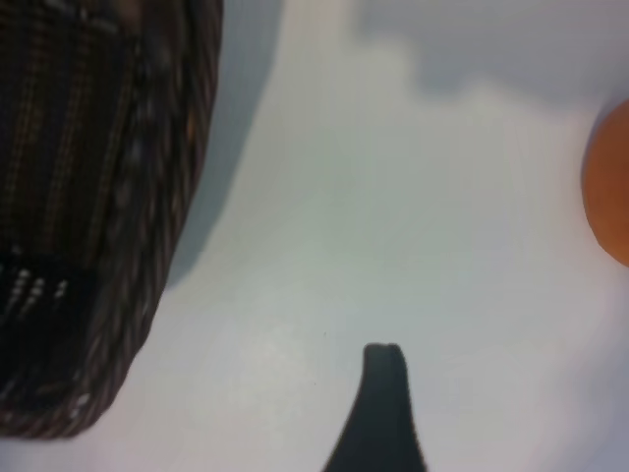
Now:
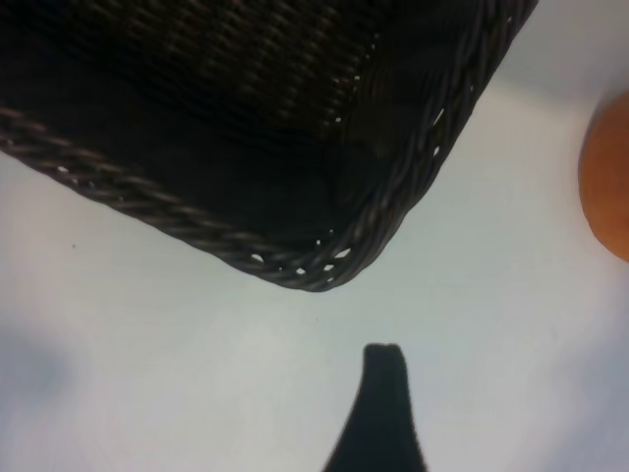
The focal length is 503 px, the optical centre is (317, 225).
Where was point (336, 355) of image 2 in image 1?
[339, 364]
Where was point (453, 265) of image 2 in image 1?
[456, 273]
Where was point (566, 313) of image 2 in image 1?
[570, 320]
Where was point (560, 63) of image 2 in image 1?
[562, 70]
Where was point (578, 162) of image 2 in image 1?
[580, 169]
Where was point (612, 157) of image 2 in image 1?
[615, 165]
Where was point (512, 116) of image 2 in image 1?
[514, 124]
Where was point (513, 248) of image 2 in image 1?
[516, 256]
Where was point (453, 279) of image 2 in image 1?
[456, 287]
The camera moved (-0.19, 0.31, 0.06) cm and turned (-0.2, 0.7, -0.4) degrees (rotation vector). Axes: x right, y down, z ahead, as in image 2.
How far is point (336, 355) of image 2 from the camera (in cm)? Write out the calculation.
Same point in image 1: (339, 364)
Lens distortion: small
Without the rotation = (339, 364) rotated by (0.2, -0.7, 0.4) degrees = (332, 362)
Parallax in y = 362 - 355 = 7 px, too small to triangulate
Depth: about 23.1 cm
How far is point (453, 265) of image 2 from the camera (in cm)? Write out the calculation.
Same point in image 1: (456, 273)
Lens distortion: small
Without the rotation = (456, 273) rotated by (0.2, -0.7, 0.4) degrees = (449, 272)
Parallax in y = 272 - 265 = 7 px, too small to triangulate
Depth: about 22.6 cm
